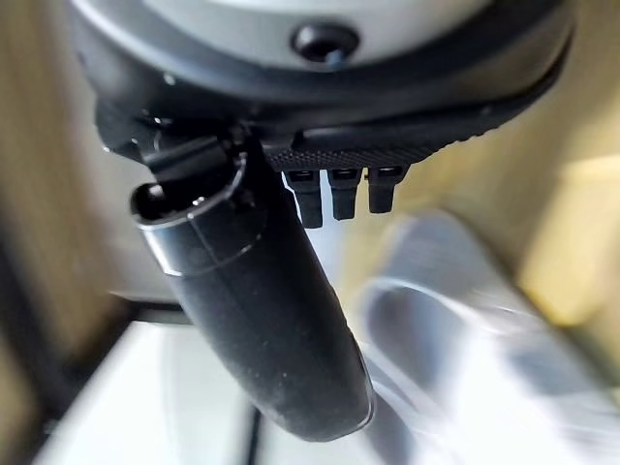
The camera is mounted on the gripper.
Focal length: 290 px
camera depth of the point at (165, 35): 4.0 centimetres.
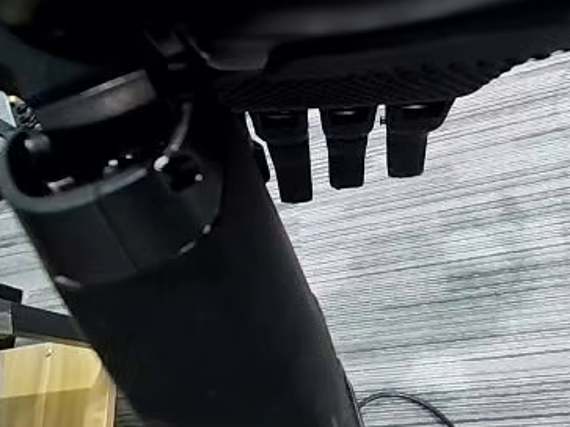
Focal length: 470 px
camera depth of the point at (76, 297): 7.6 centimetres.
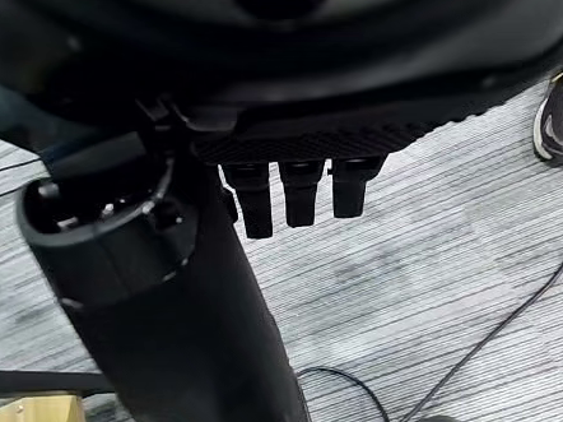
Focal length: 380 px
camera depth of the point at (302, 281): 58.6 centimetres.
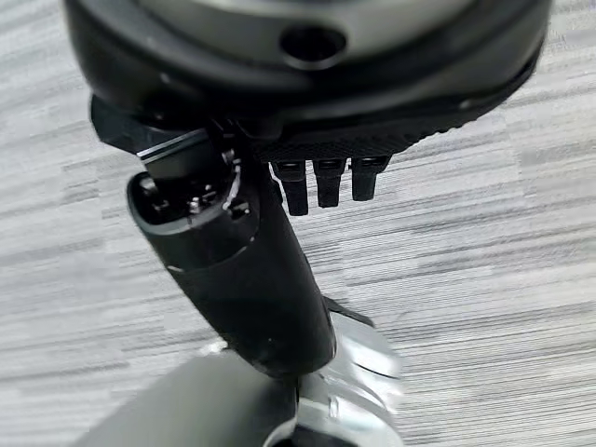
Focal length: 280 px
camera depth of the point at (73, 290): 67.0 centimetres.
